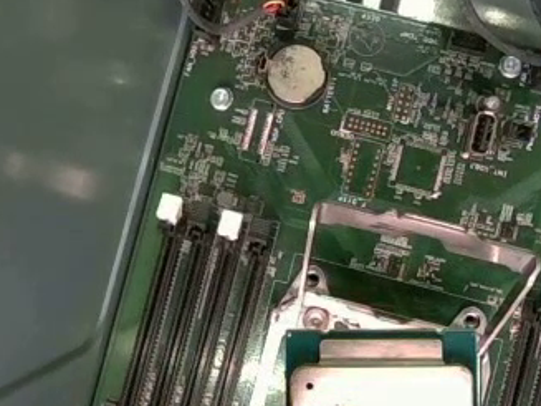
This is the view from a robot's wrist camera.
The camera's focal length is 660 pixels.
| depth of the cpu cover near (440, 234) (cm) | 22 |
| farther from lens, the surface at (105, 85) or the surface at (409, 159) | surface at (409, 159) |
| camera range to the surface at (283, 259) (cm) | 23 |
